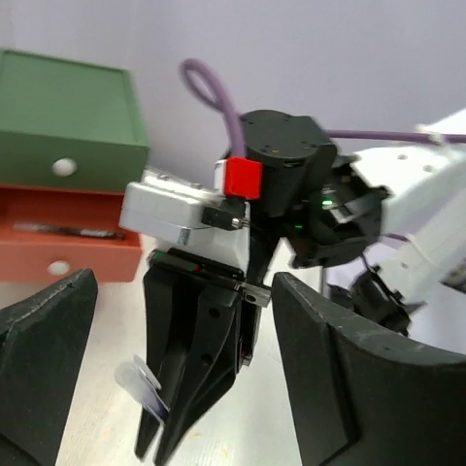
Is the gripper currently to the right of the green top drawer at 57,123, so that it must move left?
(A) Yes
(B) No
A
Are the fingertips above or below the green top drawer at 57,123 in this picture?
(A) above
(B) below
B
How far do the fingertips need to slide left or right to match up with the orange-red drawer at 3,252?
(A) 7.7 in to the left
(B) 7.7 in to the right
A
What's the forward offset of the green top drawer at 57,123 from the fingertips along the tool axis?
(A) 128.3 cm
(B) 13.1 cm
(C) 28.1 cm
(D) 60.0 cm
C
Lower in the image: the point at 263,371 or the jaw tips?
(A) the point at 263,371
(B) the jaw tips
A
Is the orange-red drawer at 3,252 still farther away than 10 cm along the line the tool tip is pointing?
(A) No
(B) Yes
B
